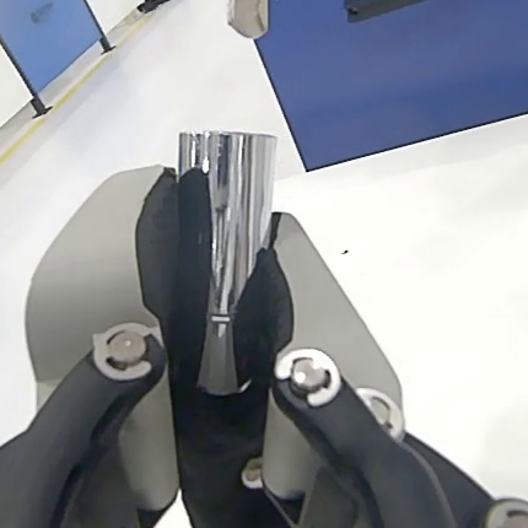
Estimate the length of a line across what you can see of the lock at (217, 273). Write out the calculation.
Physical span ≈ 4.9 cm
Edges: (209, 394), (228, 132)
Apparent span = √((228 − 209)² + (394 − 132)²) = 263 px
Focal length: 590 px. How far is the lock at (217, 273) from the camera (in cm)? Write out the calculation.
Distance from the camera = focal length × physical span / apparent span = 590 × 4.9 / 263 = 11.0 cm
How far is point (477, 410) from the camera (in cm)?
38.5
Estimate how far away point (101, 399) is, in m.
0.08
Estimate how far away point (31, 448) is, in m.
0.08
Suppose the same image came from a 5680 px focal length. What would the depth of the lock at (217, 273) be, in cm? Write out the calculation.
Distance from the camera = focal length × physical span / apparent span = 5680 × 4.9 / 263 = 105.8 cm
